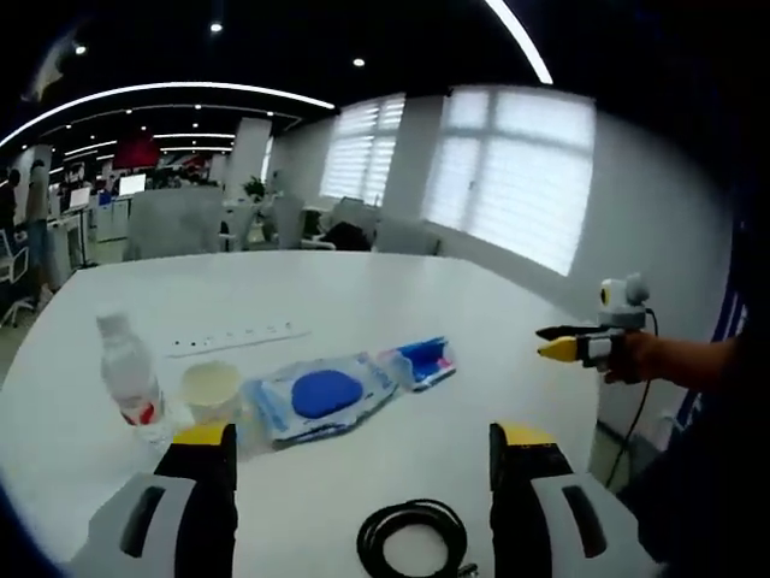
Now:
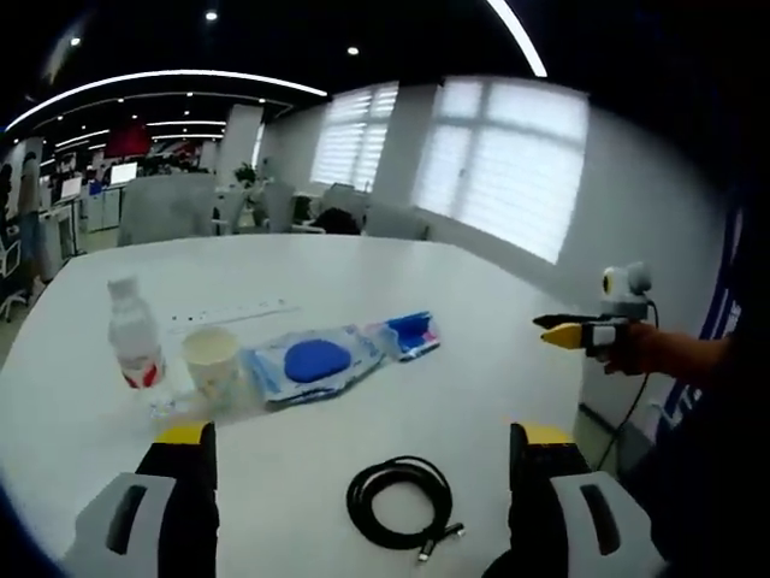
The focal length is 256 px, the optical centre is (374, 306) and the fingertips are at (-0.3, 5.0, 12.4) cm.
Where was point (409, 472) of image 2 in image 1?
[424, 514]
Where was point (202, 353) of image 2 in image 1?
[202, 392]
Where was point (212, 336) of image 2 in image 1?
[213, 371]
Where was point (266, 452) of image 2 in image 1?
[272, 493]
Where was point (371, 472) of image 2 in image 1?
[384, 514]
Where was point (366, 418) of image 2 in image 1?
[378, 456]
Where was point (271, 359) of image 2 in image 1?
[277, 392]
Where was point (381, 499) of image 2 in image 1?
[394, 542]
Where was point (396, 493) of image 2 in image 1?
[409, 535]
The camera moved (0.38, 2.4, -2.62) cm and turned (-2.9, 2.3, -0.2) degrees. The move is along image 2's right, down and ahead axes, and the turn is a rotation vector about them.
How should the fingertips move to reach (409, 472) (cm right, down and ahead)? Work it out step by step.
Match in image 1: (424, 514)
Lens distortion: too large to triangulate
Estimated depth ≈ 24.3 cm
Right of the camera ≈ 4.0 cm
Down from the camera ≈ 18.8 cm
Offset = (right, down, depth) - fingertips = (4.0, 18.8, 24.3) - (-0.3, 5.0, 12.4) = (4.3, 13.8, 11.9) cm
Would the fingertips close on that exact spot? no
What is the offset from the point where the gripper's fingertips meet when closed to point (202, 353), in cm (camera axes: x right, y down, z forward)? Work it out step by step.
Match in image 1: (202, 392)
Lens distortion: too large to triangulate
Estimated depth ≈ 22.6 cm
Right of the camera ≈ -18.5 cm
Down from the camera ≈ 5.0 cm
Offset = (right, down, depth) - fingertips = (-18.5, 5.0, 22.6) - (-0.3, 5.0, 12.4) = (-18.2, 0.0, 10.2) cm
Would the fingertips close on that exact spot? no
